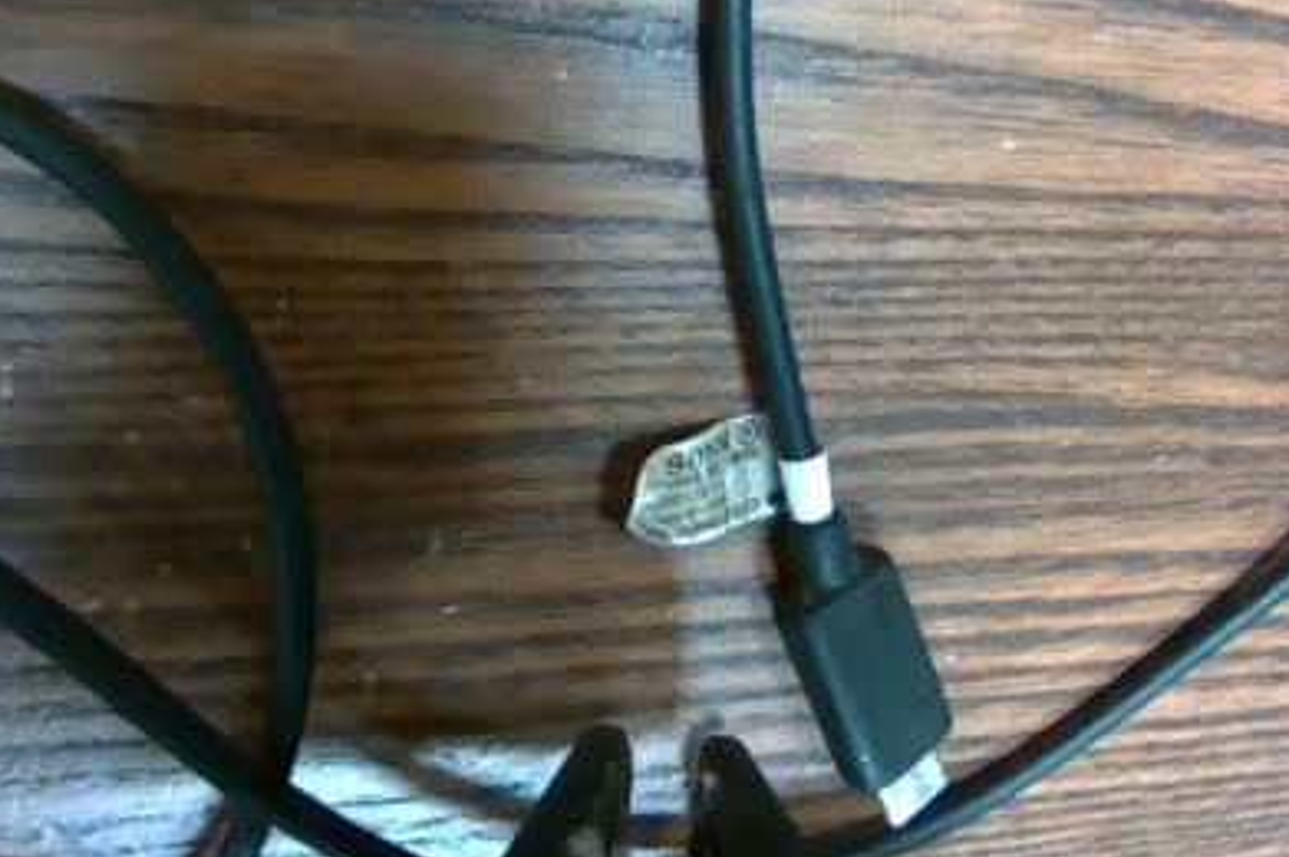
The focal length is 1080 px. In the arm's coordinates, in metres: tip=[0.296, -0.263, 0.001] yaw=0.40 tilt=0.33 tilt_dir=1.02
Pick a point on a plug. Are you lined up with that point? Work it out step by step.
Plug: at (845, 614)
Where the gripper would land: (638, 728)
Gap right in the picture: about 0.018 m
Gap up in the picture: about 0.013 m
Picture right, in the arm's axes = (cos(yaw), sin(yaw)) = (cos(0.40), sin(0.40)) = (0.921, 0.389)
Picture up, in the arm's axes = (-sin(yaw), cos(yaw)) = (-0.389, 0.921)
Move = gap right * picture right + gap up * picture up = 0.018 * (0.921, 0.389) + 0.013 * (-0.389, 0.921) = (0.012, 0.019) m
Target = tip + move = (0.296, -0.263) + (0.012, 0.019) = (0.308, -0.244) m
Length of the move = sqrt(0.012^2 + 0.019^2) = 0.022 m
Lined up (within 0.02 m)? 0.022 >= 0.02, so no
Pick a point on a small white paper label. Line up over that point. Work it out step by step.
Small white paper label: at (707, 486)
Where the gripper would land: (638, 728)
Gap right in the picture: about 0.006 m
Gap up in the picture: about 0.026 m
Picture right, in the arm's axes = (cos(yaw), sin(yaw)) = (cos(0.40), sin(0.40)) = (0.921, 0.389)
Picture up, in the arm's axes = (-sin(yaw), cos(yaw)) = (-0.389, 0.921)
Move = gap right * picture right + gap up * picture up = 0.006 * (0.921, 0.389) + 0.026 * (-0.389, 0.921) = (-0.005, 0.026) m
Target = tip + move = (0.296, -0.263) + (-0.005, 0.026) = (0.291, -0.237) m
Length of the move = sqrt((-0.005)^2 + 0.026^2) = 0.026 m
Lined up before moving (within 0.02 m)? 0.026 >= 0.02, so no
